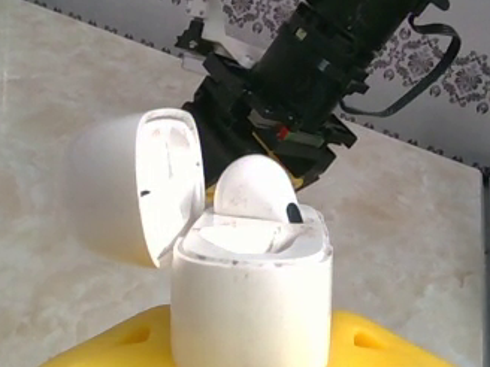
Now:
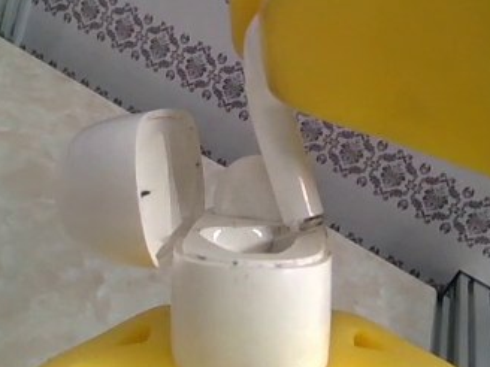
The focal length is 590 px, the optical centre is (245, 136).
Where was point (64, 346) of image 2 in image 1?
[108, 269]
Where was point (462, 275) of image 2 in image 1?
out of view
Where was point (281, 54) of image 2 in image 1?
moved
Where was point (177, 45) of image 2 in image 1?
out of view
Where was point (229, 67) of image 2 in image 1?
out of view
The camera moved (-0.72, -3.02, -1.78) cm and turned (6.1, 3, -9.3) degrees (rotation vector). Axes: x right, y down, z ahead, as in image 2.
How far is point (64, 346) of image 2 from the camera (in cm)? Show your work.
Same point in image 1: (108, 269)
Lens distortion: small
With the camera's turn undone = (108, 269) rotated by (-6.1, -3, 9.3) degrees = (45, 311)
Parallax in y = 311 - 346 = -35 px
Pixels from centre = 311 - 136 = 175 px
Depth = (focal length * move down - pixels from centre * move ahead) / parallax = (590 * (-3.02) - 175 * (-1.78)) / (-35) = (-1781.8 - (-311.5)) / (-35) = -1470.3 / (-35) = 42.0 cm
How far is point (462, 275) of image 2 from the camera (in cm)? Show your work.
Same point in image 1: out of view, so can't triangulate
Depth ~ 74.4 cm
